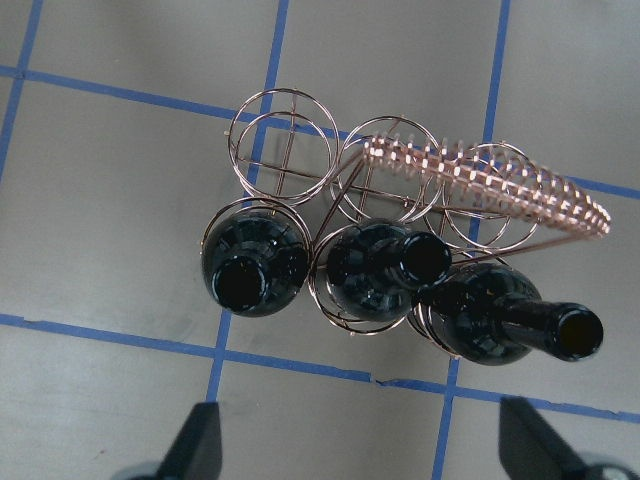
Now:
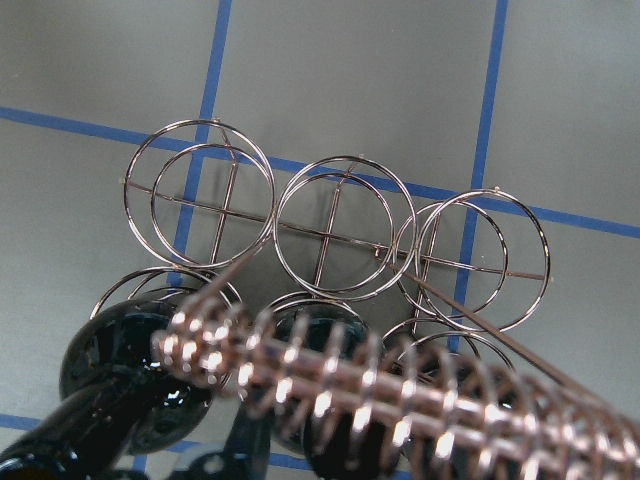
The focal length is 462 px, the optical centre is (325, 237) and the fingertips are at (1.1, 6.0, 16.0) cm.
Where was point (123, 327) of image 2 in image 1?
[240, 227]
